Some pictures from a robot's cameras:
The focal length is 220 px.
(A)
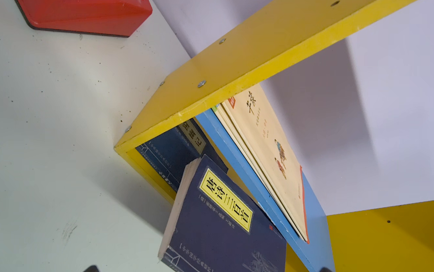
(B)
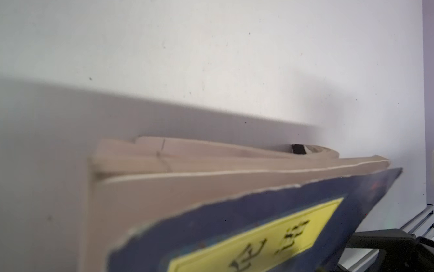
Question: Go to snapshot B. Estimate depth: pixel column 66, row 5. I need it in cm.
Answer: 9.2

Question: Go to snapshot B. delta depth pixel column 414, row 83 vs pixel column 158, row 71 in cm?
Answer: 36.0

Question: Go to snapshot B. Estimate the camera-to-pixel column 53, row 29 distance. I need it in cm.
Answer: 8.8

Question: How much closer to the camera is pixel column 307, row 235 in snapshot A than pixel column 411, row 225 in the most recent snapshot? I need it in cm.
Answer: 8.1

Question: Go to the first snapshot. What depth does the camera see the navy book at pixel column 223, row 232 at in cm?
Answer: 24.4

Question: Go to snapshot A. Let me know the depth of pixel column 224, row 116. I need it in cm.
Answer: 23.9

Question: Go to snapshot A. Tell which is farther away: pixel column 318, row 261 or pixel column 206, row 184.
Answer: pixel column 318, row 261

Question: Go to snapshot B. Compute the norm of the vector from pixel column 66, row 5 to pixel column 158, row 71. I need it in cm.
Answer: 4.4

